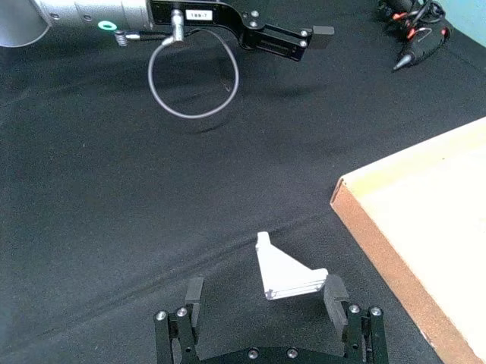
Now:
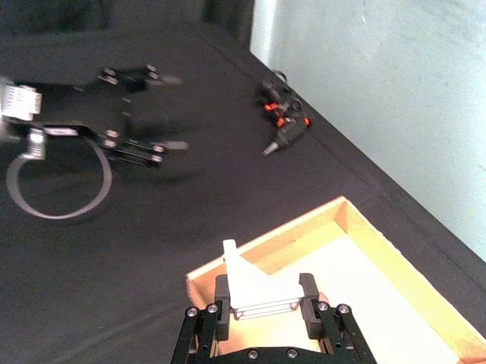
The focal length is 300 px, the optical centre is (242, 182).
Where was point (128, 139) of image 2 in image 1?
[270, 23]
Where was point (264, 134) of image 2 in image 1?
[390, 50]
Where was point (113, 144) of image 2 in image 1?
[256, 26]
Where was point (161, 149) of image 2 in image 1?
[306, 34]
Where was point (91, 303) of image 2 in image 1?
[227, 205]
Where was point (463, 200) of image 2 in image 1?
out of view
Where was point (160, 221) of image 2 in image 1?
[287, 133]
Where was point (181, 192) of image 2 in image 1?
[305, 106]
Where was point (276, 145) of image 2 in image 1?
[409, 58]
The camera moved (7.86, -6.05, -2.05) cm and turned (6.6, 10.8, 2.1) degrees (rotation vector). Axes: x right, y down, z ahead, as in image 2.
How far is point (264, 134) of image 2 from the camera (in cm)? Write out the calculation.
In image 1: (390, 50)
Lens distortion: small
With the camera's turn undone = (390, 50) rotated by (-6.6, -10.8, -2.1) degrees = (317, 93)
Parallax in x = 317 - 264 = 53 px
Pixels from centre = 317 - 242 = 75 px
Depth = (focal length * move right - pixels from centre * move ahead) / parallax = (300 * 7.86 - 75 * (-2.05)) / 53 = (2358 - (-153.75)) / 53 = 2511.75 / 53 = 47.4 cm
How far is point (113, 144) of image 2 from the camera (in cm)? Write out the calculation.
In image 1: (256, 26)
Lens distortion: small
With the camera's turn undone = (256, 26) rotated by (-6.6, -10.8, -2.1) degrees = (195, 67)
Parallax in x = 195 - 113 = 82 px
Pixels from centre = 195 - 242 = -47 px
Depth = (focal length * move right - pixels from centre * move ahead) / parallax = (300 * 7.86 - (-47) * (-2.05)) / 82 = (2358 - 96.35) / 82 = 2261.65 / 82 = 27.6 cm
